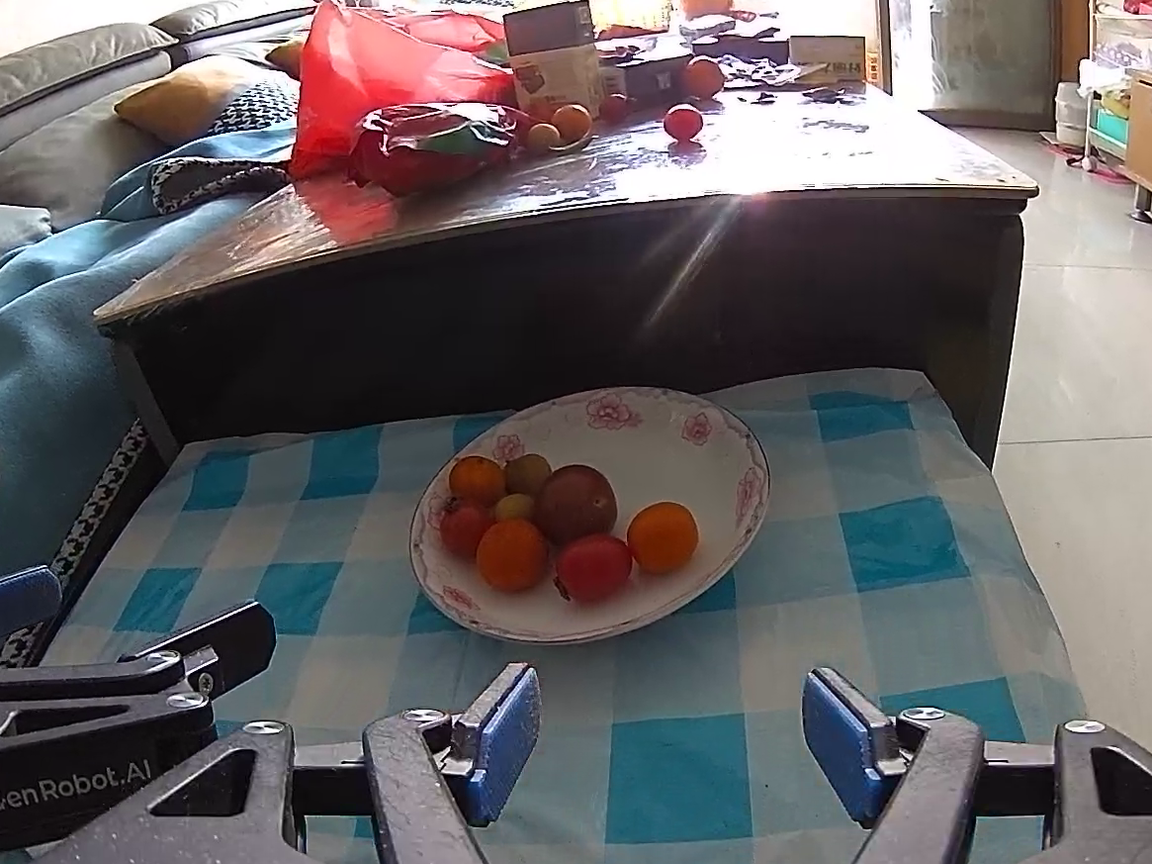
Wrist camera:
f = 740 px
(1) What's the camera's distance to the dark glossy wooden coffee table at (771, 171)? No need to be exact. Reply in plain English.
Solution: 38 centimeters from the camera.
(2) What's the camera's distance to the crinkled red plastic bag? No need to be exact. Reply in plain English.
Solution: 60 centimeters from the camera.
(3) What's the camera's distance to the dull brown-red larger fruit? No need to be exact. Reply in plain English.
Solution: 34 centimeters from the camera.
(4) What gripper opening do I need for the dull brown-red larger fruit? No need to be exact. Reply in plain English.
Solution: 4 centimeters or so.
